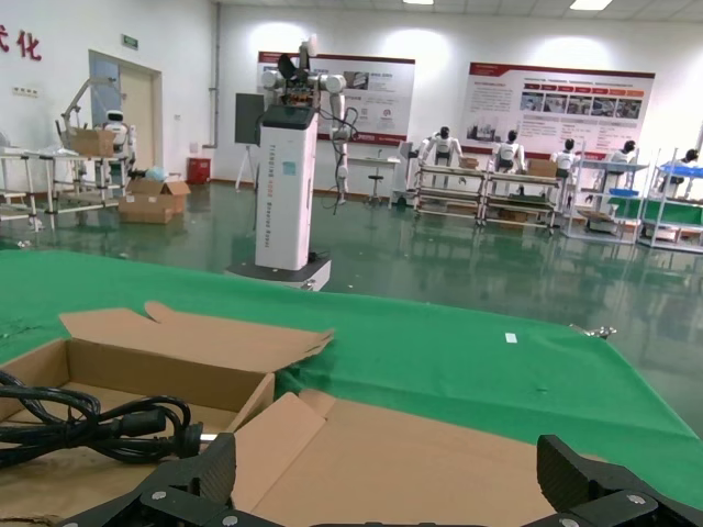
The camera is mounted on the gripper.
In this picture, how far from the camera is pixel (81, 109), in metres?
~5.16 m

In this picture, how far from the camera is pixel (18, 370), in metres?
~0.43 m

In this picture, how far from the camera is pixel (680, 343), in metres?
~2.71 m

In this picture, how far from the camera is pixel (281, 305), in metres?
~0.76 m

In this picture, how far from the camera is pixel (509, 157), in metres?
~5.80 m

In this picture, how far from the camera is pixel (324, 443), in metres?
~0.40 m

